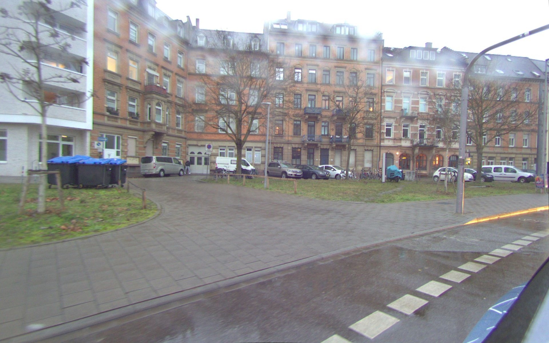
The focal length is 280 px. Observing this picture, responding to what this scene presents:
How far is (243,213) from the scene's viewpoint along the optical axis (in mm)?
7995

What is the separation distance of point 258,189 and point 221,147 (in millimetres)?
23275

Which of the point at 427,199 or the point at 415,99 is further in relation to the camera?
the point at 415,99

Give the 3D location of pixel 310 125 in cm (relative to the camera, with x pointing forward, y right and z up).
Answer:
(3859, 536, 562)

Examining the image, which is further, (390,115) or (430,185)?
(390,115)

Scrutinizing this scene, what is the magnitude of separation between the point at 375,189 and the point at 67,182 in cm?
1619

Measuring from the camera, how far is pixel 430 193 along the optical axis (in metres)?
15.9

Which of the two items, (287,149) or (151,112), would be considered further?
(287,149)

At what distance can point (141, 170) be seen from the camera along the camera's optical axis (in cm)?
2674

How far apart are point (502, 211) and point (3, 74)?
1461 cm

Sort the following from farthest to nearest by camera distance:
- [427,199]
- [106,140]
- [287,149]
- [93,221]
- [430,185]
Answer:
1. [287,149]
2. [106,140]
3. [430,185]
4. [427,199]
5. [93,221]

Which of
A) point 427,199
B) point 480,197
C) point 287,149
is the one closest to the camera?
point 427,199

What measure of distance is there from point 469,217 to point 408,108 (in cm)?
3435

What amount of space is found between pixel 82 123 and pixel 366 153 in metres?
33.2

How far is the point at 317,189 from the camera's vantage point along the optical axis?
614 inches

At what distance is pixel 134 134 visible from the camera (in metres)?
28.8

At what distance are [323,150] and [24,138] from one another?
33657mm

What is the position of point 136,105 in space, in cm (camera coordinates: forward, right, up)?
(2901, -1372, 615)

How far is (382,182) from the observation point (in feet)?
73.6

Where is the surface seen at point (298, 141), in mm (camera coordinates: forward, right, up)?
(38136, 3670, 3466)

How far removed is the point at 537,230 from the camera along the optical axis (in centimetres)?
726

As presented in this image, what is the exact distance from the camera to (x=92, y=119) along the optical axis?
24.2 m

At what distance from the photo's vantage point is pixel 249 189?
15.1 metres
